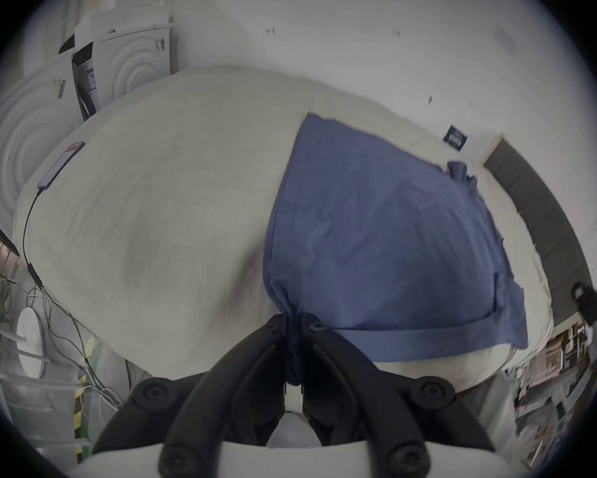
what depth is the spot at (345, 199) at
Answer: 258 mm
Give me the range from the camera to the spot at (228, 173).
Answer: 247 mm
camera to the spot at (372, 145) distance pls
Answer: 377 mm
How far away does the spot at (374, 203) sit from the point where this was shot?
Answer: 271 mm
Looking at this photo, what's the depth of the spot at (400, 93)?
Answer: 790 mm
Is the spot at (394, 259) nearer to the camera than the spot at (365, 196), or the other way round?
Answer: The spot at (394, 259)
